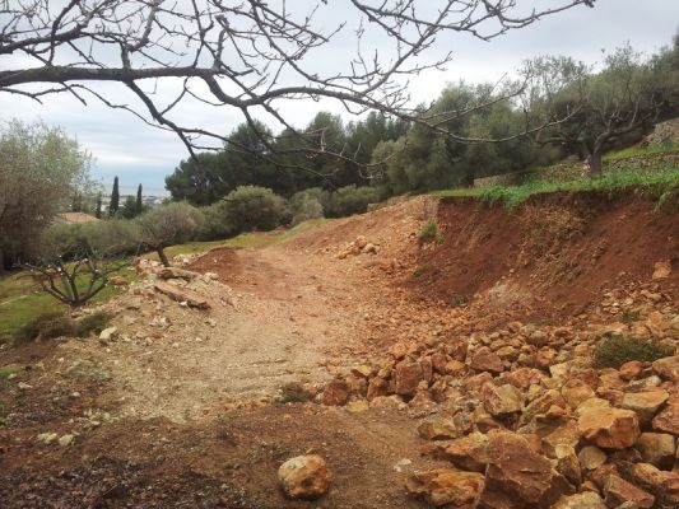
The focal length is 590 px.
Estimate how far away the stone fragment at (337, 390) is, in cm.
597.5
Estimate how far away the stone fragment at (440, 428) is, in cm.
452.7
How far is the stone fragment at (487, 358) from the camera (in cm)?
577.1
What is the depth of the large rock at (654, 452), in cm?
343.6
